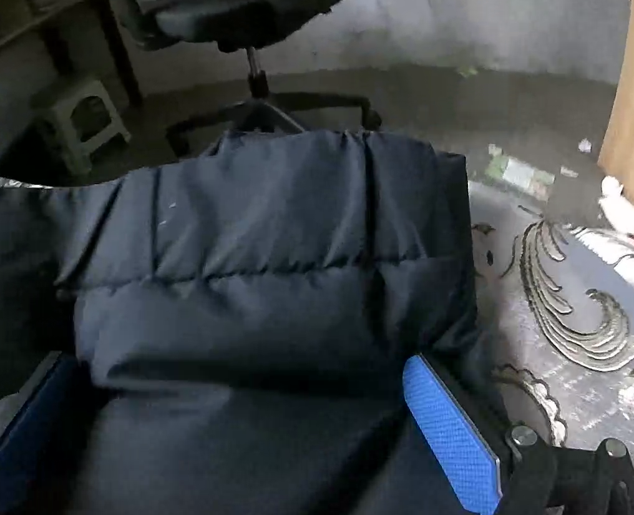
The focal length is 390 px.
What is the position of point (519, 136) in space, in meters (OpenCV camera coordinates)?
(0.706, -0.391, 1.127)

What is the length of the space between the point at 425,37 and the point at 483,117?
48.9 cm

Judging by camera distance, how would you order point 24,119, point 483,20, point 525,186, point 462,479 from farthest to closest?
point 483,20 → point 24,119 → point 525,186 → point 462,479

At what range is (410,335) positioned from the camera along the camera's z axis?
11.2cm

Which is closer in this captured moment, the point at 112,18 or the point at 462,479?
the point at 462,479

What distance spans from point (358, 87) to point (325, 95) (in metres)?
0.41

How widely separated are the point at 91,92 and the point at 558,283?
4.696ft

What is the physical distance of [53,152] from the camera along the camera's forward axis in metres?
1.12

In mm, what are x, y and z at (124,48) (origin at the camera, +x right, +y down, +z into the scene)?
(-802, -925, 1337)

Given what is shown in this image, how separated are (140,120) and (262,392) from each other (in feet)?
5.11

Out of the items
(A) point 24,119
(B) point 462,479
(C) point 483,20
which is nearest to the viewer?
(B) point 462,479

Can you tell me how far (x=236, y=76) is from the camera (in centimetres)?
150.8

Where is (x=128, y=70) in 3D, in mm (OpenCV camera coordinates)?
(-806, -838, 1404)

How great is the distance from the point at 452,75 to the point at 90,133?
146.5 centimetres

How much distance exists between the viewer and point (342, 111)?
3.987ft

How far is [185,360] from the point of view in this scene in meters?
0.10

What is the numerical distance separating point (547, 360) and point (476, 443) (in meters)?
0.09

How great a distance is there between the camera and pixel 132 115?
1410 mm

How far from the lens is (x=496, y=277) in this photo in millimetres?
165

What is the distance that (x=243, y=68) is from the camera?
148.4cm

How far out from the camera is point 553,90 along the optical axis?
53.65 inches

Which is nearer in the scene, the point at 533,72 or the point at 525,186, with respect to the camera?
the point at 525,186

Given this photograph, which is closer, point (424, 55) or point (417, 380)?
point (417, 380)
